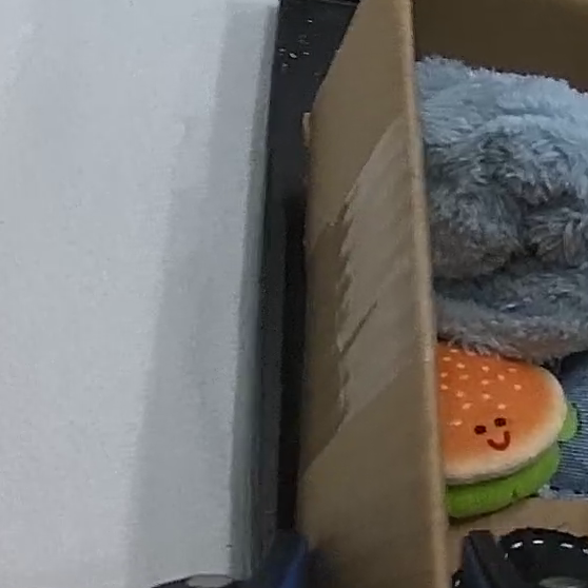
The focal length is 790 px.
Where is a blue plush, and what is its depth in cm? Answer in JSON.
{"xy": [545, 190], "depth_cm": 19.0}
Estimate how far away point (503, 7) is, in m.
0.209
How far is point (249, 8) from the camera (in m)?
0.324
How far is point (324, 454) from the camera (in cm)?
16.7
